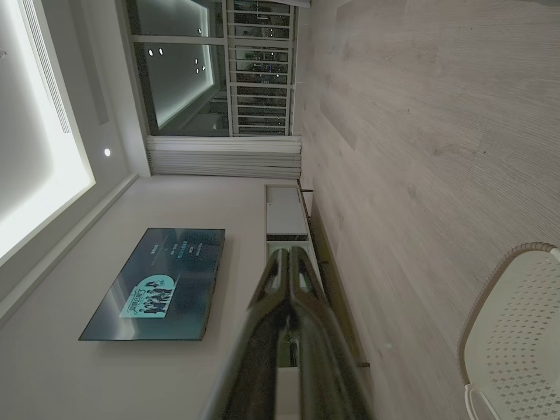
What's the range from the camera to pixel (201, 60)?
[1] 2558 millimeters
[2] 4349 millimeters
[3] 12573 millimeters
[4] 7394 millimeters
2
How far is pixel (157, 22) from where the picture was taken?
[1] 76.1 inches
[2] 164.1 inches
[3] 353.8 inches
2
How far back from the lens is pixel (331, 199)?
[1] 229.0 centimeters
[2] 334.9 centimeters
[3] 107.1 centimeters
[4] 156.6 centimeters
1
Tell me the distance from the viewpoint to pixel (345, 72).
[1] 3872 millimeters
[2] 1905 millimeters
2
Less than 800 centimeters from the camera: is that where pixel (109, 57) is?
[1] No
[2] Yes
2
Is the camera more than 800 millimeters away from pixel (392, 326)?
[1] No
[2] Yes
2
